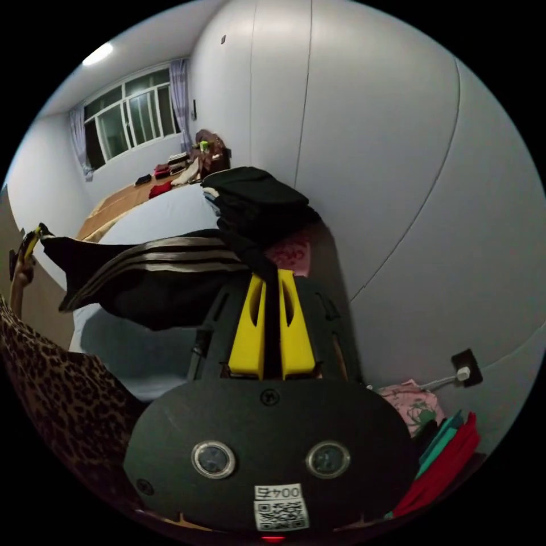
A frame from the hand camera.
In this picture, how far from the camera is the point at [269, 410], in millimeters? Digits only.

42

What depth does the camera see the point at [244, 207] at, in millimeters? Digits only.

737

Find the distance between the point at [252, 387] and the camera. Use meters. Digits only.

0.048

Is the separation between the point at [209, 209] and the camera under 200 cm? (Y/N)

Y

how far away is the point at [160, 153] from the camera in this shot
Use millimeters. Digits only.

2256

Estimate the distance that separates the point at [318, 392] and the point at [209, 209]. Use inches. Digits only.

43.1

